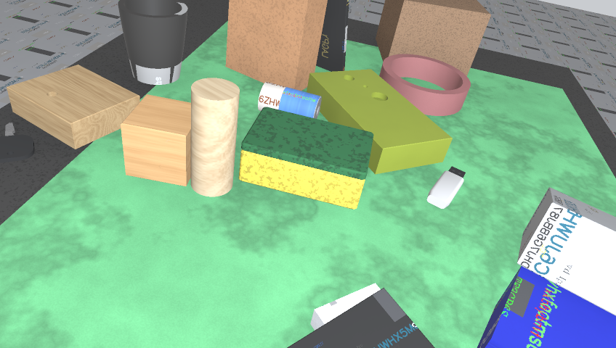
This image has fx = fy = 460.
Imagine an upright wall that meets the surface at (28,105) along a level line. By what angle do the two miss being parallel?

0°.

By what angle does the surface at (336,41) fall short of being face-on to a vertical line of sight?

72°.

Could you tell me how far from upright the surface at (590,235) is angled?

24°.

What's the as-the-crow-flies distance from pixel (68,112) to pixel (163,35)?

10.7 cm.

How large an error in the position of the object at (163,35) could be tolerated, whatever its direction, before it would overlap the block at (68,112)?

4.0 cm.

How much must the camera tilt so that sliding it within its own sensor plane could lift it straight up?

37°.

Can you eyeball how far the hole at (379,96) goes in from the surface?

0.5 cm.

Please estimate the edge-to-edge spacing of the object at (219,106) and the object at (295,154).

0.5 cm.

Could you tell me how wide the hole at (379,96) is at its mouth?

1.6 cm.

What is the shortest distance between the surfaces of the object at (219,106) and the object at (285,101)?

8.7 cm.

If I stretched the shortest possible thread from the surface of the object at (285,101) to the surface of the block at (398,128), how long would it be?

0.6 cm.

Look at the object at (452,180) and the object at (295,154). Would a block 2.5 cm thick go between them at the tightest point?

Yes.

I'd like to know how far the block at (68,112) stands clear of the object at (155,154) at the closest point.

2.9 cm.

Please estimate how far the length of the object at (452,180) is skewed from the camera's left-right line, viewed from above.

57°.

